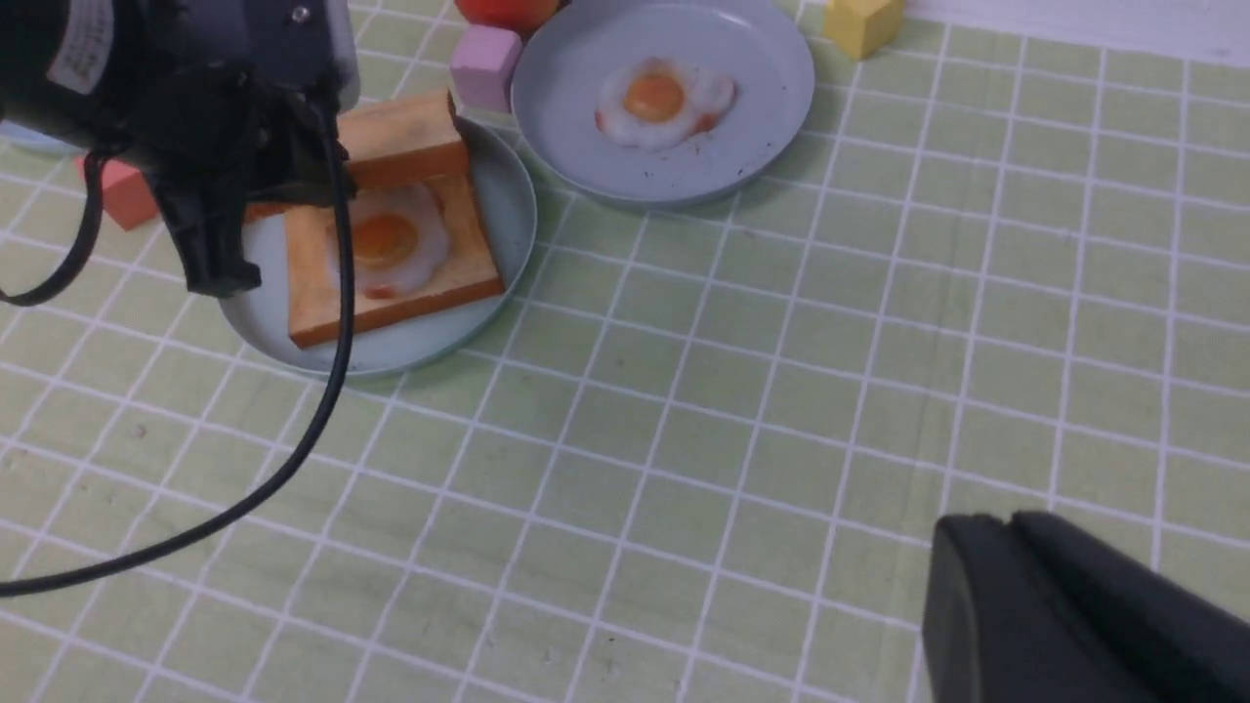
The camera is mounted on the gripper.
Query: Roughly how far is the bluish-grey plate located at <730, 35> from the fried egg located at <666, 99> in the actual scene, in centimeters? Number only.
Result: 8
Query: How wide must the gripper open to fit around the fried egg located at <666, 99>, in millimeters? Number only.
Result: 79
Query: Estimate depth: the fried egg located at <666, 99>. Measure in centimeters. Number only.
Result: 55
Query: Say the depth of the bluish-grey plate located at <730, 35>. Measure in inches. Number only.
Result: 23
